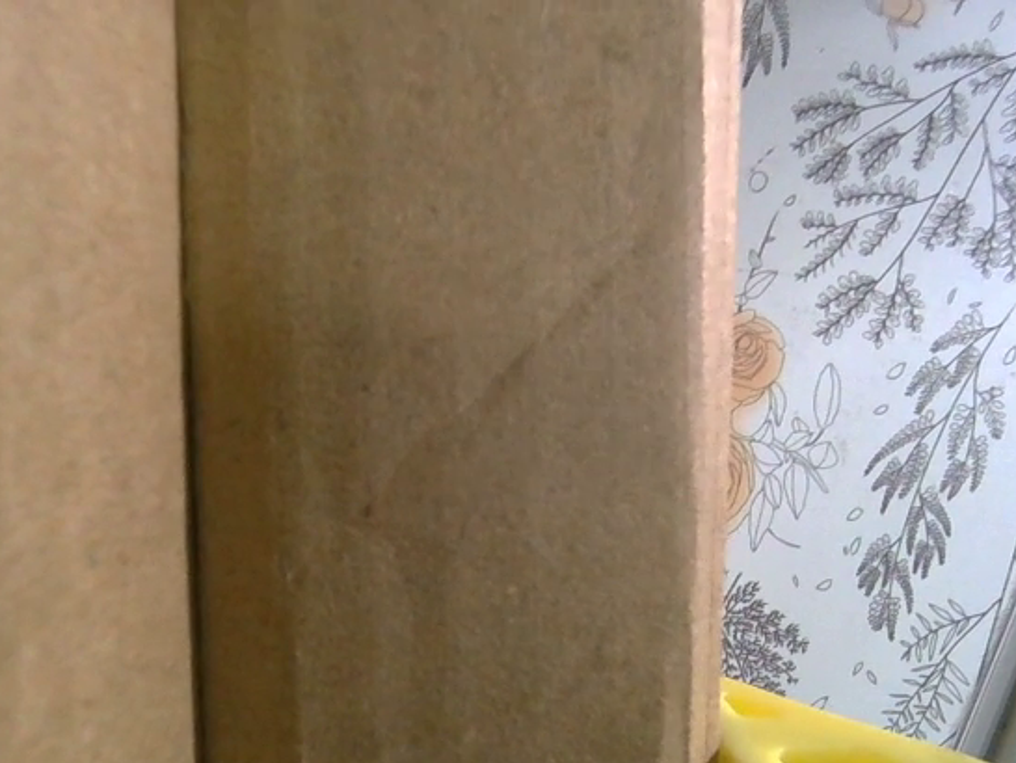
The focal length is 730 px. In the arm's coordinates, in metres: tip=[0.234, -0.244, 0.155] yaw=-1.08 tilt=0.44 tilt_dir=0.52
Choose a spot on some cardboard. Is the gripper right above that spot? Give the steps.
Cardboard: at (458, 209)
Spot straight below the gripper: (472, 713)
Gap right in the image ~ 0.000 m
Gap up in the image ~ 0.055 m
Image right, in the arm's axes = (cos(yaw), sin(yaw)) = (cos(-1.08), sin(-1.08)) = (0.471, -0.882)
Image up, in the arm's axes = (-sin(yaw), cos(yaw)) = (0.882, 0.471)
Move = gap right * image right + gap up * image up = 0.000 * (0.471, -0.882) + 0.055 * (0.882, 0.471) = (0.049, 0.026) m
Target = tip + move = (0.234, -0.244) + (0.049, 0.026) = (0.283, -0.218) m
Length of the move = sqrt(0.049**2 + 0.026**2) = 0.055 m
Lined up (within 0.02 m)? 0.055 >= 0.02, so no
